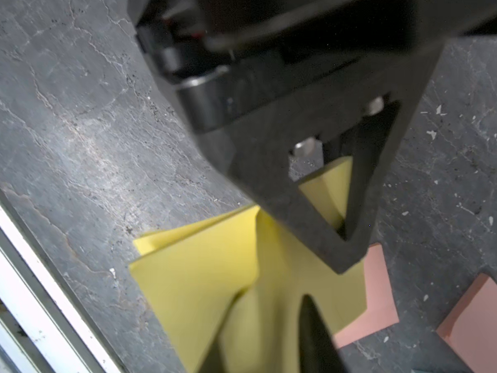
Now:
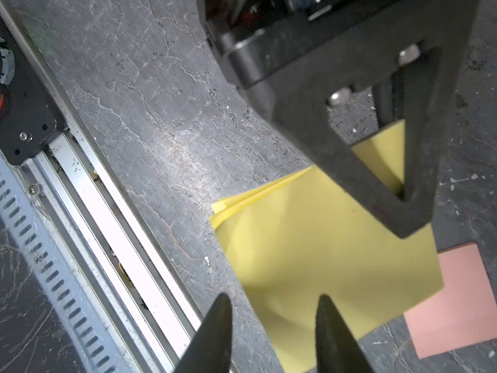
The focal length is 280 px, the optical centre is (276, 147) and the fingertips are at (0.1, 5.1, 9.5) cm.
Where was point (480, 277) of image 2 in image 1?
[382, 274]
